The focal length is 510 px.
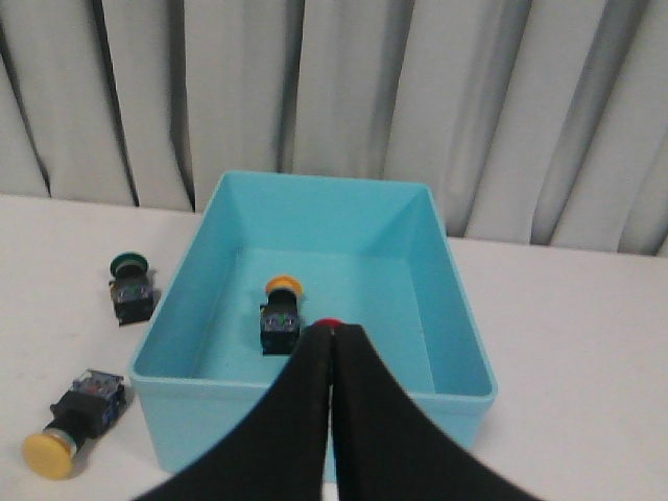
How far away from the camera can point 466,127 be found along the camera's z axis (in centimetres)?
61.3

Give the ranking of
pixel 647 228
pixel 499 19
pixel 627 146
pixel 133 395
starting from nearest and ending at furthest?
pixel 133 395
pixel 499 19
pixel 627 146
pixel 647 228

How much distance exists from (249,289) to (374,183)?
0.183m

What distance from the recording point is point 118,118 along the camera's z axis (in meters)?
0.632

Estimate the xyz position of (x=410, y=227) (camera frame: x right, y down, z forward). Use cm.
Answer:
(9.4, -1.3, 60.4)

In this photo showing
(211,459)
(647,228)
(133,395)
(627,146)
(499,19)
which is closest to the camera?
(211,459)

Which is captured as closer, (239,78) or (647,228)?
(239,78)

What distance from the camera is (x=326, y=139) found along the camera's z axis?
606 millimetres

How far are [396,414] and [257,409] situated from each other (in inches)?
0.82

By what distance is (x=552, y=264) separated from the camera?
0.659 m

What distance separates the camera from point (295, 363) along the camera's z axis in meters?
0.093

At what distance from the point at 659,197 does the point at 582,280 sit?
0.143 metres

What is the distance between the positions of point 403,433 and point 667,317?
635 millimetres

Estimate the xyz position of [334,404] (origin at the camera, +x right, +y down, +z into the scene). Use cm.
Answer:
(0.1, 3.1, 9.6)

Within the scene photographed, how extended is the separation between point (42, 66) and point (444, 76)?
17.50 inches

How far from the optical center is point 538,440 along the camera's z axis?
42.9 centimetres

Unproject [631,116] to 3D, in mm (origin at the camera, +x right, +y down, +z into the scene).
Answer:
(329, -133, 566)

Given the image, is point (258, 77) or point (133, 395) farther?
point (258, 77)

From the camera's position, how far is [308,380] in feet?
0.286

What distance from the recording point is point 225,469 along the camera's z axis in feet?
0.203

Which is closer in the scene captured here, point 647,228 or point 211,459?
point 211,459

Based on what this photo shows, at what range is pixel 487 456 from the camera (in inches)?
16.25

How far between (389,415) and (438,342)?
0.400m
